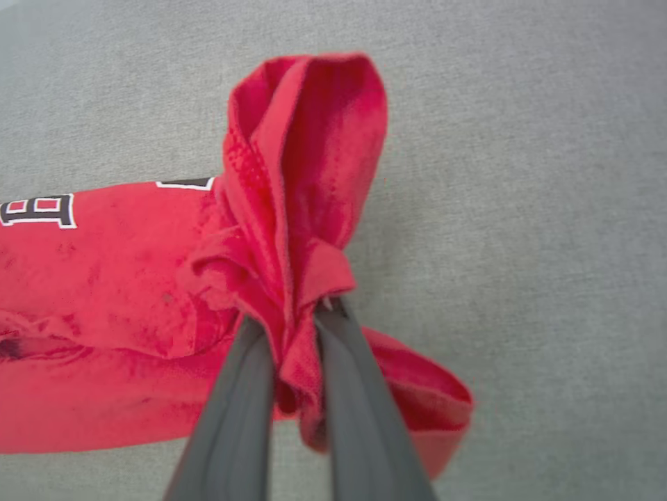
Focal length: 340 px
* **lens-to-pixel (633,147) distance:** 18cm
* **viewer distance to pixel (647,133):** 19cm
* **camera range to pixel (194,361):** 17cm
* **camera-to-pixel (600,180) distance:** 18cm
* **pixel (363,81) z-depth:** 9cm
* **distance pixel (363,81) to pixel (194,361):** 15cm
